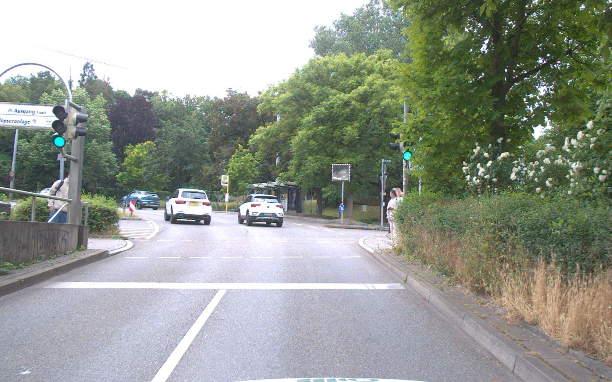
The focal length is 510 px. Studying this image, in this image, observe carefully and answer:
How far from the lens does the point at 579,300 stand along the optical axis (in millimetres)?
4552

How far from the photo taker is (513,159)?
10273 millimetres

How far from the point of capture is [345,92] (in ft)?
115

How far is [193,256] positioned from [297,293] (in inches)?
189

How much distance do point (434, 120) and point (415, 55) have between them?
1.47 meters

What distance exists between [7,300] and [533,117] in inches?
353

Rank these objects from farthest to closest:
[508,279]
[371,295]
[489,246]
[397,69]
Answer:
[397,69], [371,295], [489,246], [508,279]

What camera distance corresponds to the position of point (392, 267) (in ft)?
33.4

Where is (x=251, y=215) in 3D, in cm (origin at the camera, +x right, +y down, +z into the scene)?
(-284, 125, 2474)

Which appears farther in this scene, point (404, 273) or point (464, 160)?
point (464, 160)

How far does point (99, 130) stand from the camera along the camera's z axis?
63.6m

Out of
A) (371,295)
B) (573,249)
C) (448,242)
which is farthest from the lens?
(448,242)

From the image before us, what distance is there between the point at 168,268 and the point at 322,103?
24.7 m

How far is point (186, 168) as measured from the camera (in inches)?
2247

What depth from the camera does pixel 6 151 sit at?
71.7 metres

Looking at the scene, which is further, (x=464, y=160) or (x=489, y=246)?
(x=464, y=160)

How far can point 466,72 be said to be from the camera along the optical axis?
10.5 m

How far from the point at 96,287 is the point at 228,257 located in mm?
4078

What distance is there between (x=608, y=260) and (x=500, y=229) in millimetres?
1516

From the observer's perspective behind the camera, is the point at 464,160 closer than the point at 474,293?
No

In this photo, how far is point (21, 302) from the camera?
688 centimetres

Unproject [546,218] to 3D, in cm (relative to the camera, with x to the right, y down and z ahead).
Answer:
(253, 31, 552)

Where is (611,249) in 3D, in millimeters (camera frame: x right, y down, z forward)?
(2589, 505, 4438)
